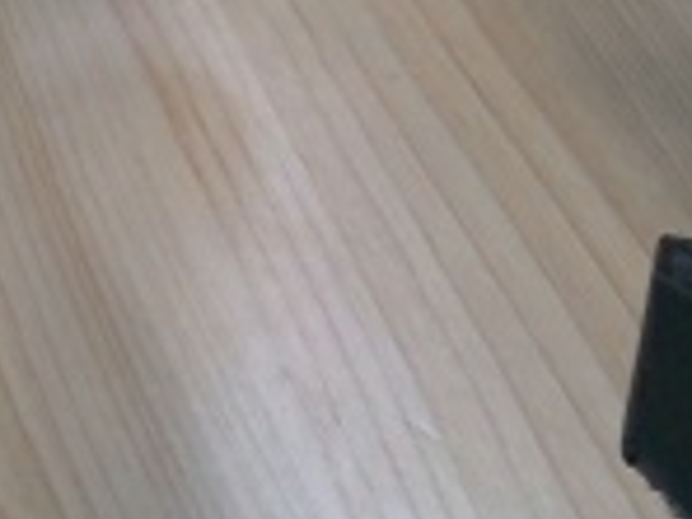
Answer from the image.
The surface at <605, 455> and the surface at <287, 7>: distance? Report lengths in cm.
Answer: 11.1 centimeters
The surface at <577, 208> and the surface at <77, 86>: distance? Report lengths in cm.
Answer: 10.3 centimeters
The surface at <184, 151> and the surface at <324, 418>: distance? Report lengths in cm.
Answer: 6.0 centimeters
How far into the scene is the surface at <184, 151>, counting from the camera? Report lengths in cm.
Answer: 20.2 centimeters
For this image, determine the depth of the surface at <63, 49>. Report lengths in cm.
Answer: 20.8 centimeters
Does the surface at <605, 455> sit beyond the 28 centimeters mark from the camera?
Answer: No
